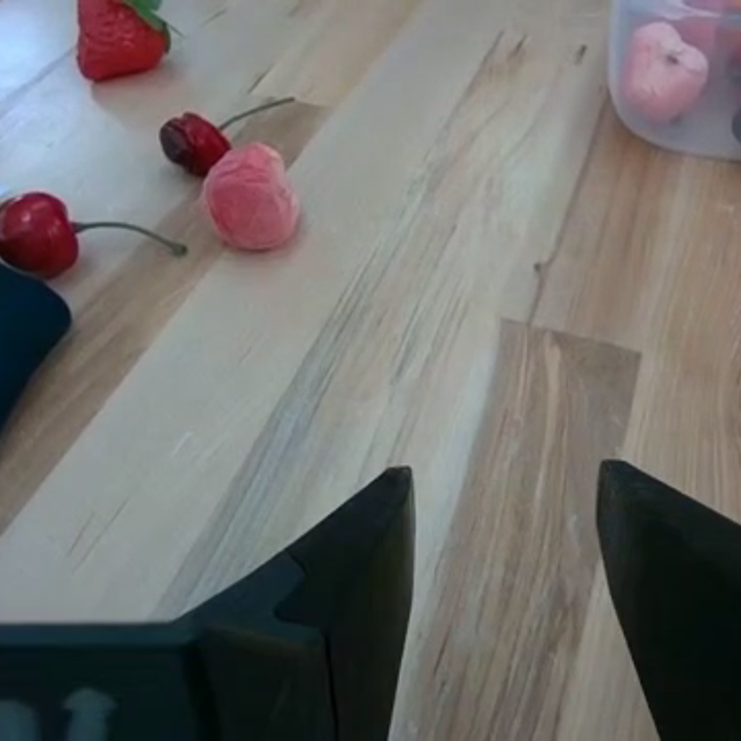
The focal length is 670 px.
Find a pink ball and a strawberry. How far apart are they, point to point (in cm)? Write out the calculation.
Pink ball: at (250, 196), depth ~ 19.6 cm
Strawberry: at (134, 31), depth ~ 25.9 cm
Offset across the image ~ 10.4 cm
Depth offset = 25.9 - 19.6 = 6.3 cm
Straight-line distance = sqrt(offset across the image**2 + depth offset**2) = sqrt(10.4**2 + 6.3**2) = 12.2 cm
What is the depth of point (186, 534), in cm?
15.2
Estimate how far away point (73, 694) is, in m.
0.036
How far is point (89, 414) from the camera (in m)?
0.172
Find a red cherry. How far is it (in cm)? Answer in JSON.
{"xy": [29, 227], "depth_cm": 19.1}
